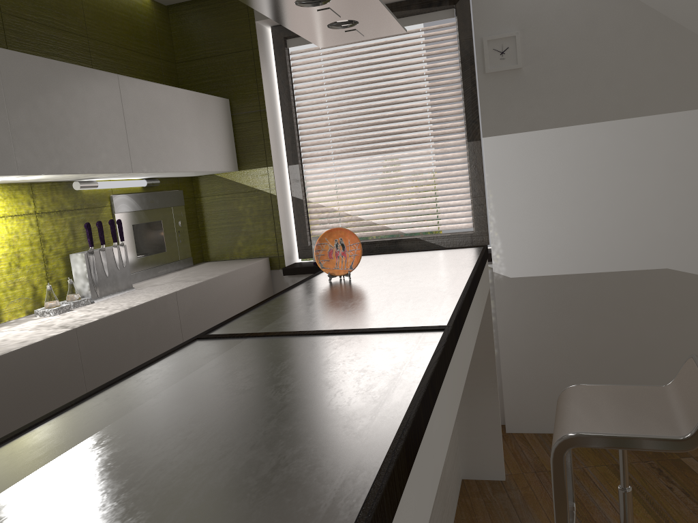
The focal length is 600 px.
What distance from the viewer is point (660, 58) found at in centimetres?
291

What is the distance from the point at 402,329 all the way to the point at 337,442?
582 mm

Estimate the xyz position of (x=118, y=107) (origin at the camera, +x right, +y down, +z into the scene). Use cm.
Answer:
(-100, -67, 263)

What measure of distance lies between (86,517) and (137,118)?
2.36m

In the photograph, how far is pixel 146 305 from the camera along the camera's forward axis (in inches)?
99.0

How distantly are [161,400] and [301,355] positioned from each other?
0.31 metres

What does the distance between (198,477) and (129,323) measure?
5.79ft

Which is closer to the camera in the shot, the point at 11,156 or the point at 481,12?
the point at 11,156

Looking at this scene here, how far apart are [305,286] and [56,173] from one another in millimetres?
1025

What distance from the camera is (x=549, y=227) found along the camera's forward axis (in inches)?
125

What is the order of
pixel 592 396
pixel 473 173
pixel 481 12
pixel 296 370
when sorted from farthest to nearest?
1. pixel 473 173
2. pixel 481 12
3. pixel 592 396
4. pixel 296 370

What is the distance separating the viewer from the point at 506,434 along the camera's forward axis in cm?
338

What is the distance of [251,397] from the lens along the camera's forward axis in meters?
1.05

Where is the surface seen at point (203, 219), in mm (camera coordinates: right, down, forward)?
(-923, -266, 3833)

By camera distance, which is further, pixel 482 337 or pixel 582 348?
pixel 582 348

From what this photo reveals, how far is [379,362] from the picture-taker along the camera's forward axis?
1171mm

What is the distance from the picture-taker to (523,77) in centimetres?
309

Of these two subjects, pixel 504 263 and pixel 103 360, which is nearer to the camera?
pixel 103 360

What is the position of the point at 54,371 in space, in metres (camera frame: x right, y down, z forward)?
(-0.98, 0.37, 2.01)

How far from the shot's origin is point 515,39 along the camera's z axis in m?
3.06

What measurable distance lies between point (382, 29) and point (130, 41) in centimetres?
184

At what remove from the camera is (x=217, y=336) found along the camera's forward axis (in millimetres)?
1525

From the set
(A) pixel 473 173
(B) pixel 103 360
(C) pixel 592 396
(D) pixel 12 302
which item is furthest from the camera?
(A) pixel 473 173
